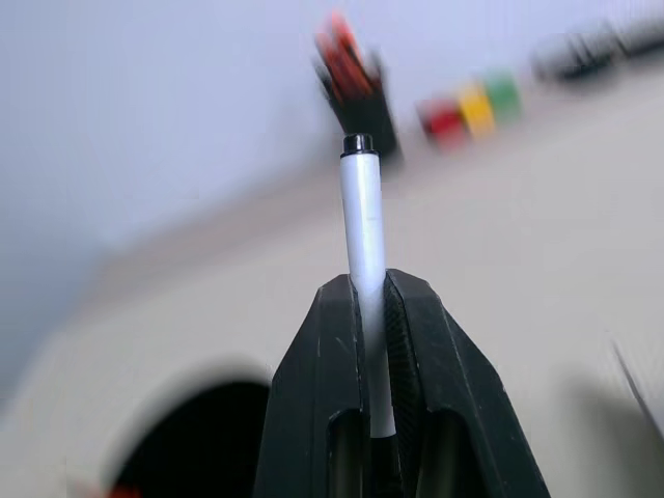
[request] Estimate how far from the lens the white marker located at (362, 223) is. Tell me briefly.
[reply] Roughly 3.8 inches.
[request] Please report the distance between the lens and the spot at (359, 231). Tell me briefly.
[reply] Estimated at 3.8 inches.
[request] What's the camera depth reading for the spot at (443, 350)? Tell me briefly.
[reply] Estimated at 2.7 inches.
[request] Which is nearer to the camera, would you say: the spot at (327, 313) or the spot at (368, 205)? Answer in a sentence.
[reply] Pretty sure it's the spot at (327, 313).
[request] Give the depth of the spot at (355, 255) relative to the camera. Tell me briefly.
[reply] Roughly 3.8 inches from the viewpoint.
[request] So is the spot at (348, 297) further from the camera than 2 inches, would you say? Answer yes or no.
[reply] Yes
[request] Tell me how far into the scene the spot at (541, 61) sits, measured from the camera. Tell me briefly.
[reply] Estimated at 25.0 inches.
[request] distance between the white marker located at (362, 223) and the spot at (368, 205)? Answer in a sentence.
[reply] I get 0.2 inches.
